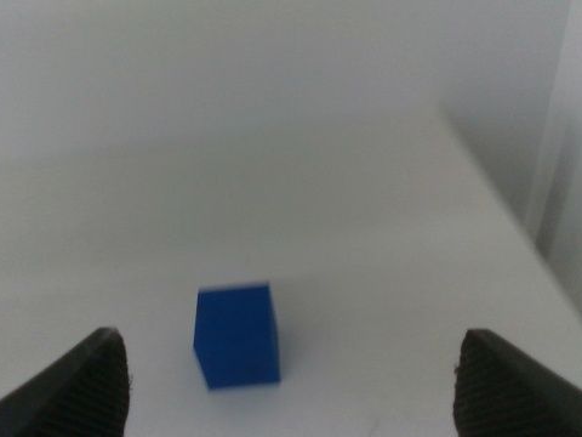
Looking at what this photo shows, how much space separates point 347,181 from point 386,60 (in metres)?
0.160

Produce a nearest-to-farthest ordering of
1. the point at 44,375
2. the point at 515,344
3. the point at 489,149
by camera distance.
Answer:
the point at 44,375
the point at 515,344
the point at 489,149

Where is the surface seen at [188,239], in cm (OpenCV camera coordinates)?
(-9.3, 1.9, 49.2)

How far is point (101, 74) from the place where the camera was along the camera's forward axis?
58.1 cm

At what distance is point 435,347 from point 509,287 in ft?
0.267

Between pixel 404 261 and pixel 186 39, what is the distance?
0.322m

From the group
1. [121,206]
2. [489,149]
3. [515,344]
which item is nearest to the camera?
[515,344]

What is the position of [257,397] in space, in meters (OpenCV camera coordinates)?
(-0.022, 0.119, 0.365)

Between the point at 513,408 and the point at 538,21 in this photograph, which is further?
the point at 538,21

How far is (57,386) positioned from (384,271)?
37.4cm

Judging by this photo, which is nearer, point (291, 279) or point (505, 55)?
point (291, 279)

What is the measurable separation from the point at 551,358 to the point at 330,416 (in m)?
0.149

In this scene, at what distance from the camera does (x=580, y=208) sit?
63.5 cm

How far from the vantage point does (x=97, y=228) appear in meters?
0.517

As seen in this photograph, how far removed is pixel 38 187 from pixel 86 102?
0.108 metres

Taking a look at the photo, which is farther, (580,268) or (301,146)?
(580,268)

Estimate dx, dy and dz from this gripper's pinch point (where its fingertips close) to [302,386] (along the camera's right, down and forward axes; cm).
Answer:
(0.8, 8.0, 25.0)

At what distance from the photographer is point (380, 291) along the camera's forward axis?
0.427 m

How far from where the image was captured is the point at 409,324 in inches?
15.77

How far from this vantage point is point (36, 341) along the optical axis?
0.416m

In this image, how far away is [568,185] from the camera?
65.4cm

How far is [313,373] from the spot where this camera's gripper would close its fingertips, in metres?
0.268

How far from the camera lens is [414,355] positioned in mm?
381

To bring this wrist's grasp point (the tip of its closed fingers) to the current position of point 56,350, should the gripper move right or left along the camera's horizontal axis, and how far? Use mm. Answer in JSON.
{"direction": "left", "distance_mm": 178}

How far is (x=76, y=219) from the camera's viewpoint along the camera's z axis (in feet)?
1.746

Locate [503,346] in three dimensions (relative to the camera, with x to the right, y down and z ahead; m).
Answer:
(0.040, 0.024, 0.107)

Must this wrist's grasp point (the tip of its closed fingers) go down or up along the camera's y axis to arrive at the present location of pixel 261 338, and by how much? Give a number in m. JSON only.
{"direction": "down", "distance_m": 0.041}
